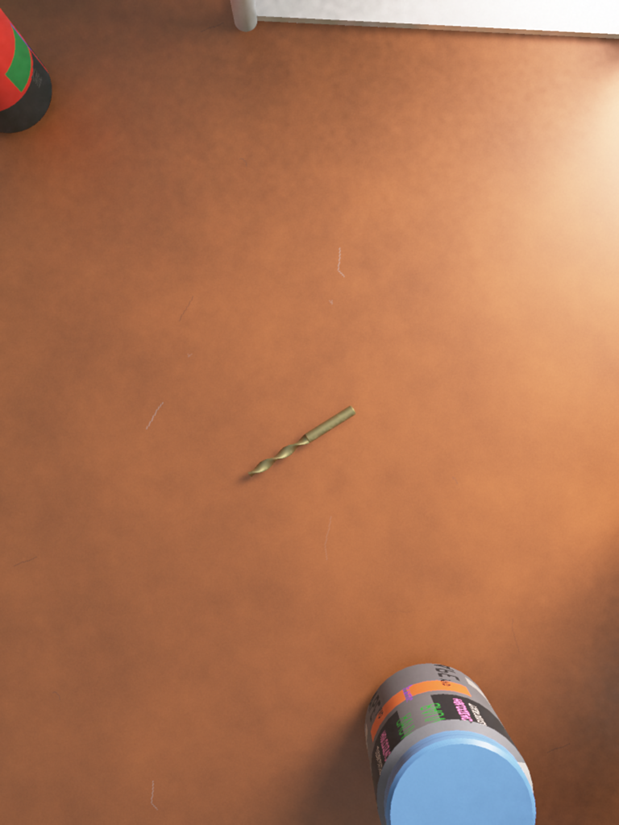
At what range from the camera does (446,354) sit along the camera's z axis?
0.582m

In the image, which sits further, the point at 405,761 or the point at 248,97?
the point at 248,97

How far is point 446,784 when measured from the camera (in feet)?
1.486

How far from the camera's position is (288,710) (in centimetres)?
58.3

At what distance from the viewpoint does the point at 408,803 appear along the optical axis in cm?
45.3

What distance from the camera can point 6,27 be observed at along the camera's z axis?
0.491 m

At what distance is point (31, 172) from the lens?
58.1 centimetres

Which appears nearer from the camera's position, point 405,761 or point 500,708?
point 405,761

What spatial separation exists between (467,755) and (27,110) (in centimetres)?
43.5

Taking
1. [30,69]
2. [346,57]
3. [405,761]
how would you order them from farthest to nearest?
[346,57]
[30,69]
[405,761]

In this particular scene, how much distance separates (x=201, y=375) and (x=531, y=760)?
316 mm

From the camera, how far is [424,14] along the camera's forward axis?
22.57 inches

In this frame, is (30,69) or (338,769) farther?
(338,769)

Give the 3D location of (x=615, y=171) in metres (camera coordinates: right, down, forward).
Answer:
(0.190, -0.150, 0.581)

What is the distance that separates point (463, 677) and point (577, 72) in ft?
1.245

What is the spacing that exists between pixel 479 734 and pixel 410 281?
26.9 cm

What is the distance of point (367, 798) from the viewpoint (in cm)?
58.3

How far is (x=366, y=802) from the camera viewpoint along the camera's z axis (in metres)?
0.583

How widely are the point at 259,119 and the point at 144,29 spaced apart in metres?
0.091

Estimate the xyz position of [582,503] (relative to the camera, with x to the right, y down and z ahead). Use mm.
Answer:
(170, 57, 582)

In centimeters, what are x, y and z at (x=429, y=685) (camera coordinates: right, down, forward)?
(6.9, 15.6, 53.2)

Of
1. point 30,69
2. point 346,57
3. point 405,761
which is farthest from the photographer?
point 346,57

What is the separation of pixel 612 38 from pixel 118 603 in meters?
0.468
